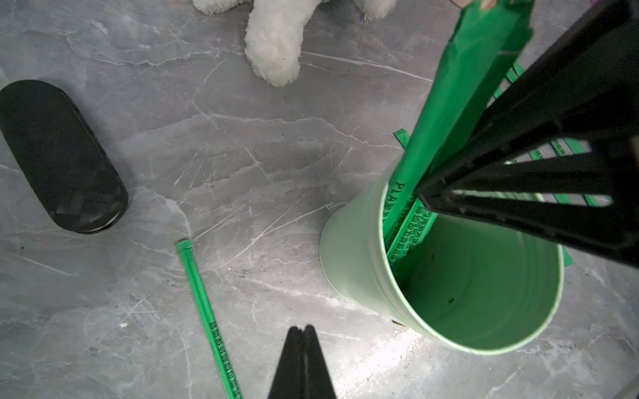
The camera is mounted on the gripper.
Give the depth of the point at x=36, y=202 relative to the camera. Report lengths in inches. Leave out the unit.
9.1
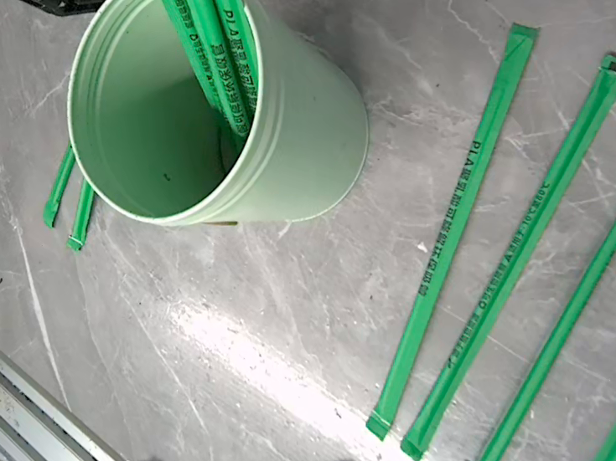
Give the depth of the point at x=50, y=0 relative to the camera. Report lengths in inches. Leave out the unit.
11.2
